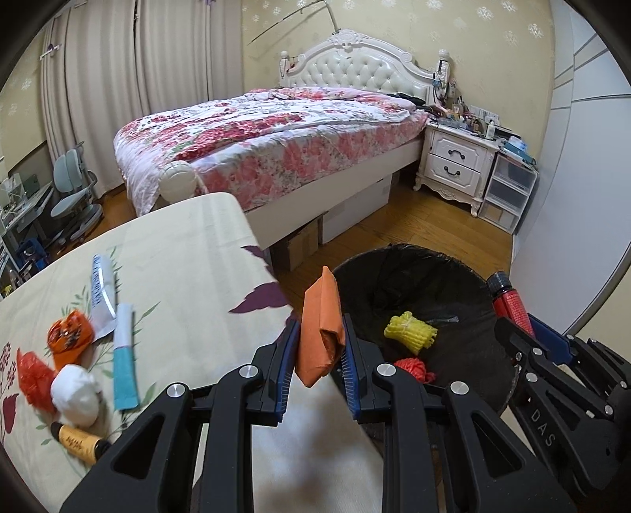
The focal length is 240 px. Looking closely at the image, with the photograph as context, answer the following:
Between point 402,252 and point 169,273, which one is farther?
point 402,252

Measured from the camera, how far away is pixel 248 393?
6.7 centimetres

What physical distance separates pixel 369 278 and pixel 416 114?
58.43 inches

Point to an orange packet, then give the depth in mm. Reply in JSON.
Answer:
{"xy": [322, 327], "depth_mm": 93}

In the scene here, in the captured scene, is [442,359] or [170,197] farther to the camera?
[170,197]

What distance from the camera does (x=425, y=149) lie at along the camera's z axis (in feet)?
4.82

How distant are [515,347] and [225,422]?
0.486ft

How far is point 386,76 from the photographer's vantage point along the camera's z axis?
1570 millimetres

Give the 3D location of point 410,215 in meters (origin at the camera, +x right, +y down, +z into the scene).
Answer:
(0.599, -0.319, 1.454)

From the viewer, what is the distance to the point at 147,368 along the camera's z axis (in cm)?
13.6

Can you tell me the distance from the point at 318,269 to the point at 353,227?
387mm

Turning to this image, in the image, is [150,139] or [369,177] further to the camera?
[369,177]

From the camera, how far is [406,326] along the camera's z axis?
12.90 inches

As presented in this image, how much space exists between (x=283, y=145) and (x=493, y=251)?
4.413ft

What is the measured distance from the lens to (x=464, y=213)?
59.67 inches

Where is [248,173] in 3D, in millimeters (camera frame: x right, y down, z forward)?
(-190, -254, 618)

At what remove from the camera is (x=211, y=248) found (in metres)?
0.24

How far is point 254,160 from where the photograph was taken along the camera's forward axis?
61.0 cm

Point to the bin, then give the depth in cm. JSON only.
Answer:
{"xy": [465, 276], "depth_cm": 30.9}
